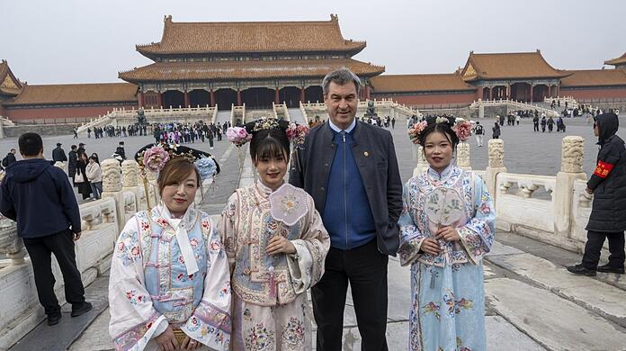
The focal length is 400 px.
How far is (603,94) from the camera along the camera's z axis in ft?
138

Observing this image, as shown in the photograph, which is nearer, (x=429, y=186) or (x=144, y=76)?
(x=429, y=186)

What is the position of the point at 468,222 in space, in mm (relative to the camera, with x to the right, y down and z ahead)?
(921, 280, 2400)

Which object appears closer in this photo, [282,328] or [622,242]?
[282,328]

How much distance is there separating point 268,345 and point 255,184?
82 cm

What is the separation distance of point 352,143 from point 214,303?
3.71 ft

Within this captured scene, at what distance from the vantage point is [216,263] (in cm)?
204

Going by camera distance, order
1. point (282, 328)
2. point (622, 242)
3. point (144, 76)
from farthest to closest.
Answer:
point (144, 76)
point (622, 242)
point (282, 328)

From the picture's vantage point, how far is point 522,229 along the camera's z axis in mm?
5699

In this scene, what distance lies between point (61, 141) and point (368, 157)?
29059 millimetres

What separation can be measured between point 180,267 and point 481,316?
5.64ft

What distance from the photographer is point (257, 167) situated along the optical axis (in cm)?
212

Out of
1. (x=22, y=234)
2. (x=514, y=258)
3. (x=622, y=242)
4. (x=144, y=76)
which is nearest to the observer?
(x=22, y=234)

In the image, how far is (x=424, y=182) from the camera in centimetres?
248

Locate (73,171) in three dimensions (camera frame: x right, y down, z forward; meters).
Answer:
(-6.86, -0.12, 11.58)

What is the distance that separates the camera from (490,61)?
43125mm

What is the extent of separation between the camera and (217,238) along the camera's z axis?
2092 millimetres

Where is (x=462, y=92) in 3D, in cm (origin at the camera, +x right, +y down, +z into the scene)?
(1530, -850, 4131)

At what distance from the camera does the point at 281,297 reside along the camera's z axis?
206 centimetres

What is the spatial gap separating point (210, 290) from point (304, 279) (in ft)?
1.56

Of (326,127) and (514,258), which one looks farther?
(514,258)

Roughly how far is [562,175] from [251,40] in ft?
130

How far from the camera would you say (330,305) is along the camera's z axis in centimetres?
236
